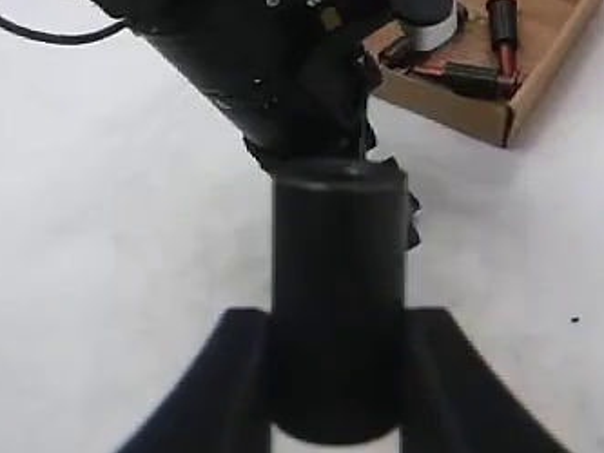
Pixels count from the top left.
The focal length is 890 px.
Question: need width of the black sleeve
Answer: I'd put it at 17 millimeters.

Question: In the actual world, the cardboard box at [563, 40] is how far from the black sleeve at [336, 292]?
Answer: My estimate is 455 millimeters.

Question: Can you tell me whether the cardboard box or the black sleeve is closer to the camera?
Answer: The black sleeve.

